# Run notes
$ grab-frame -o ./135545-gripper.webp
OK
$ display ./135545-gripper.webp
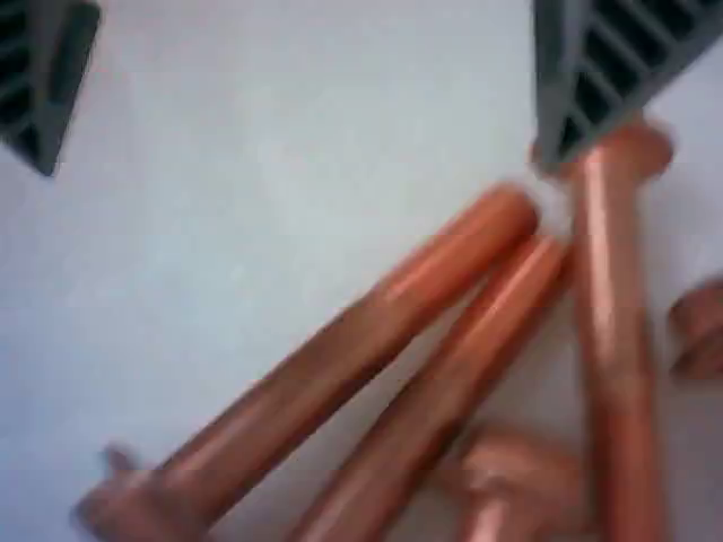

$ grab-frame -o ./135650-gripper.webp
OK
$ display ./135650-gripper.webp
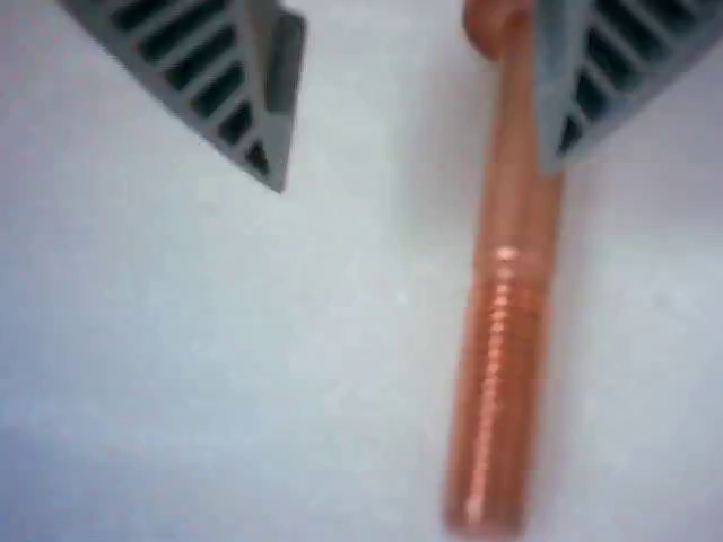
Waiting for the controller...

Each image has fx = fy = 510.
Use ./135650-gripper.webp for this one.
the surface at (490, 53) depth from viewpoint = 4.8 inches
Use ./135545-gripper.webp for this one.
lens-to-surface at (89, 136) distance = 5.5 inches
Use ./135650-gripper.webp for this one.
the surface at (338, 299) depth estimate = 5.9 inches
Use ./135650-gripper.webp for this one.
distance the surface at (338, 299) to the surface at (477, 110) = 2.5 inches
